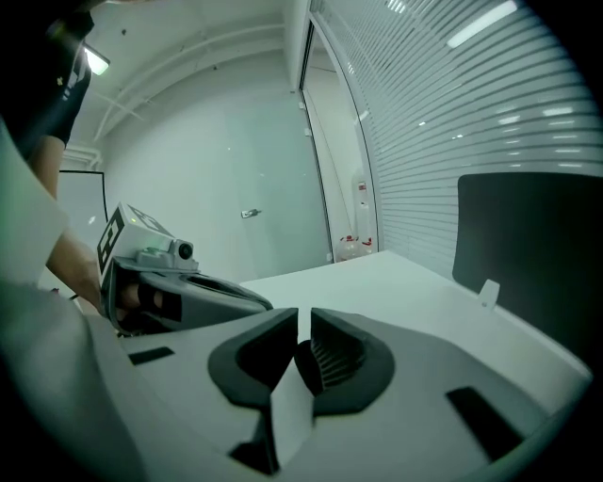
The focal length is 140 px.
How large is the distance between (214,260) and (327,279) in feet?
4.877

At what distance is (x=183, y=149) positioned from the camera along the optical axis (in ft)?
3.928

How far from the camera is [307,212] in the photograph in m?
1.398

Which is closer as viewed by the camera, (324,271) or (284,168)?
(324,271)

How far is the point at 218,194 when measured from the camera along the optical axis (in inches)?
52.08

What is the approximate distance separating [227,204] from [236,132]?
30.74 inches

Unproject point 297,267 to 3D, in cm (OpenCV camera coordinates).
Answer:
(-5.3, 30.4, 150.8)

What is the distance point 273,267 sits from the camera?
1.491m

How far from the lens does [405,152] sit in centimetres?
33.5

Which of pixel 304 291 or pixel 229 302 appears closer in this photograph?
pixel 229 302

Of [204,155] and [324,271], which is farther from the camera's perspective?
[204,155]

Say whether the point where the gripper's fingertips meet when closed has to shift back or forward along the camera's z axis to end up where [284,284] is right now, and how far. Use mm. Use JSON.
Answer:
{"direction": "forward", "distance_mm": 351}

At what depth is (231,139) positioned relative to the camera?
1.212 m

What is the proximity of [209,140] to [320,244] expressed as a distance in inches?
65.83

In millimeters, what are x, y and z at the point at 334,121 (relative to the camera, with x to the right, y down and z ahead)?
(395, -1424, 1405)

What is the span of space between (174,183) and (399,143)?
2.064 meters

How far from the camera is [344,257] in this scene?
161.8 cm

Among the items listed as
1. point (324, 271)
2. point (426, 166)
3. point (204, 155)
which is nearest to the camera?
point (426, 166)

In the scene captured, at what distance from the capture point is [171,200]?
1.313 m

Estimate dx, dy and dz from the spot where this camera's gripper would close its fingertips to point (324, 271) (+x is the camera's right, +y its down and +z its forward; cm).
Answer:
(8.7, 6.2, 39.0)

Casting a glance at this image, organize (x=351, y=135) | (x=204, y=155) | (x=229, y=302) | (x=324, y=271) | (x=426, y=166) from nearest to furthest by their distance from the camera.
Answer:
(x=229, y=302) < (x=426, y=166) < (x=324, y=271) < (x=204, y=155) < (x=351, y=135)

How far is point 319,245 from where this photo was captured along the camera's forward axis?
1479 mm

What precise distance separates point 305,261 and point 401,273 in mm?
1164

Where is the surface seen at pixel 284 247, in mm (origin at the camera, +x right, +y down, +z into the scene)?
(-187, 78, 1453)

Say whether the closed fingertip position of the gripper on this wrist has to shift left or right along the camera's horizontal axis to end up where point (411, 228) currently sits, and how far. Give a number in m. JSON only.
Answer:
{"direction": "right", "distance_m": 0.365}

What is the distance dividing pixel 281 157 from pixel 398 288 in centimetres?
141.0

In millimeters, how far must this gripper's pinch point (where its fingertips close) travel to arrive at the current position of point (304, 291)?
315
